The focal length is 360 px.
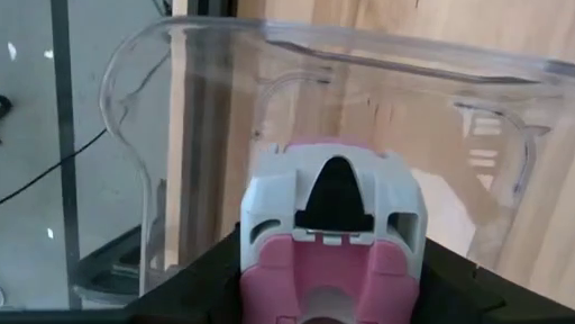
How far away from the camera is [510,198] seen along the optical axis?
7.11 inches

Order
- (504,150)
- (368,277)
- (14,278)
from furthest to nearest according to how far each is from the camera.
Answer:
(14,278) > (504,150) > (368,277)

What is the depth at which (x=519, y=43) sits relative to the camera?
167 mm

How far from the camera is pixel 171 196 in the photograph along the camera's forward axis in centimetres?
21.8

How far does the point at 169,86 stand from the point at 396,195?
0.168 meters

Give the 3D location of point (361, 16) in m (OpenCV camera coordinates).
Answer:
(0.037, -0.073, 0.185)

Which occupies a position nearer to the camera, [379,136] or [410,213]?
[410,213]

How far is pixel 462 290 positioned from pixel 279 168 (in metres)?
0.043

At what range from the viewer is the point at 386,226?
0.241 feet

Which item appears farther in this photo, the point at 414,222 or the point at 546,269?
the point at 546,269

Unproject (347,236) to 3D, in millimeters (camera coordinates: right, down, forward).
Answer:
(12, 15, 74)

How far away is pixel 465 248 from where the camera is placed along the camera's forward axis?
0.629 feet

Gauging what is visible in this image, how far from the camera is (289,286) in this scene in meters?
0.073

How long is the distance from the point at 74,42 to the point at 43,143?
1.377 ft

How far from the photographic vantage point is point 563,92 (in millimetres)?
166

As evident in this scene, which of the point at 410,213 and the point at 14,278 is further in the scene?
the point at 14,278

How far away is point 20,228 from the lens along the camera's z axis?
1.538 metres

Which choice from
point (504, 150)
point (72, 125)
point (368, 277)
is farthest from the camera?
point (72, 125)

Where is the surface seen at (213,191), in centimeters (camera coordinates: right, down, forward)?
(-4.5, 1.9, 22.3)

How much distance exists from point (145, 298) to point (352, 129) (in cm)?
15.1

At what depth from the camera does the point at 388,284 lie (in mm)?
73

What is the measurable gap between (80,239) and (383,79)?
158.1 cm

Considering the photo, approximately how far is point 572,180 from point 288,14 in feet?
0.536
